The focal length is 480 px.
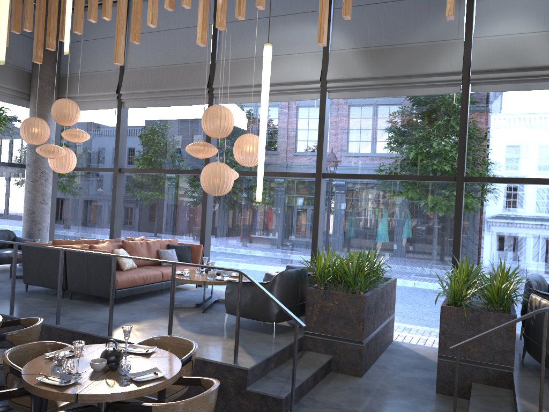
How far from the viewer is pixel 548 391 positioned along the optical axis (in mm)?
4100

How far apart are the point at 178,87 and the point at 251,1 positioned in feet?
6.38

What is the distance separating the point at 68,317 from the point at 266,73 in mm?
4123

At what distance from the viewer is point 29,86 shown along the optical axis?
9.65m

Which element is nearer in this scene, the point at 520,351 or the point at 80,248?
the point at 520,351

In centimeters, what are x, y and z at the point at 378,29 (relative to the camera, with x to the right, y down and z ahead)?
(156, -264, 711)

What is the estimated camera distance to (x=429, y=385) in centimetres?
508

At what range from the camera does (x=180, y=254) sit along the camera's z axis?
7.99 m

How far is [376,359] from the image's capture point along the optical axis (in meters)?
5.88

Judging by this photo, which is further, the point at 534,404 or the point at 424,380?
the point at 424,380

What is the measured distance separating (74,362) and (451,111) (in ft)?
18.9

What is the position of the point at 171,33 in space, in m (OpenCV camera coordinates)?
(-1.88, -3.16, 8.72)

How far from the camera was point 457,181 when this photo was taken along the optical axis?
21.5 feet

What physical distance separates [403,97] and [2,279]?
7.05 metres

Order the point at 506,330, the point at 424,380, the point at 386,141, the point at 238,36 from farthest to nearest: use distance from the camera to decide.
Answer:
the point at 238,36 → the point at 386,141 → the point at 424,380 → the point at 506,330

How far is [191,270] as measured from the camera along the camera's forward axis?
7.18 meters

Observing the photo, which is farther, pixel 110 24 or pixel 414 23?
pixel 110 24

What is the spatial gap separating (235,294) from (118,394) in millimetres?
2589

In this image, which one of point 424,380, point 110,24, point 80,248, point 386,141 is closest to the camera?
point 424,380

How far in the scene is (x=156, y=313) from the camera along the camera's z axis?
611 centimetres

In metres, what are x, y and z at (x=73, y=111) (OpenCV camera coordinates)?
(-3.49, -1.63, 8.25)

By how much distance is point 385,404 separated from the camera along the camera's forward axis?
14.8ft

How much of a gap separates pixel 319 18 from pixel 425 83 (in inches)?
112
